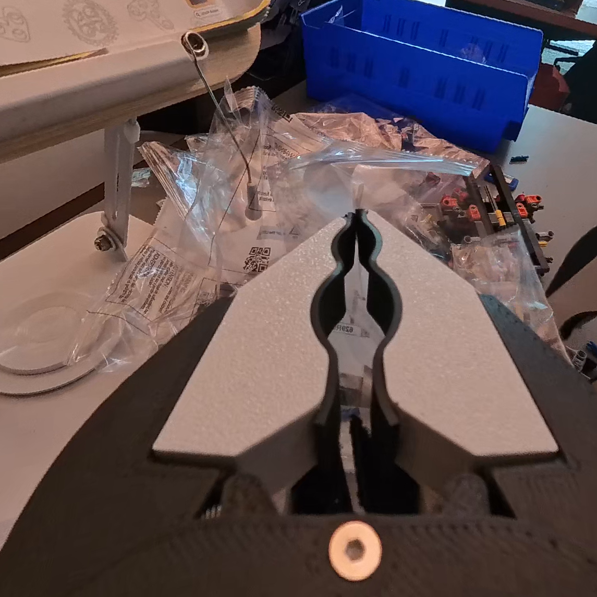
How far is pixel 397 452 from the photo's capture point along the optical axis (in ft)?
0.240

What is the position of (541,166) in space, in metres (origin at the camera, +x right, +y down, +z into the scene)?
(0.308, -0.168, 0.472)

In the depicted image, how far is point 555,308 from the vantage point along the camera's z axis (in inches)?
9.39

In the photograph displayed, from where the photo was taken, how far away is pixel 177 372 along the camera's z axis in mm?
82

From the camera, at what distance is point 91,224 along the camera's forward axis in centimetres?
37.0

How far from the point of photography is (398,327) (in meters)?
0.086

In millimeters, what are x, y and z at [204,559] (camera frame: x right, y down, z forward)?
(-10, 29, 54)

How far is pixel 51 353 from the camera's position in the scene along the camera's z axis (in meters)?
0.285

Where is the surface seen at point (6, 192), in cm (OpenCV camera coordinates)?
(-24.7, -9.7, 40.1)

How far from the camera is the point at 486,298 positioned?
90mm

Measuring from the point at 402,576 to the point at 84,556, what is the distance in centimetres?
3.9

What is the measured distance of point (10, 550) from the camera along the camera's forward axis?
62 mm

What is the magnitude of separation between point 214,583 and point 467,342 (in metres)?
0.056

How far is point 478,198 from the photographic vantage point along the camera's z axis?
35.7 centimetres
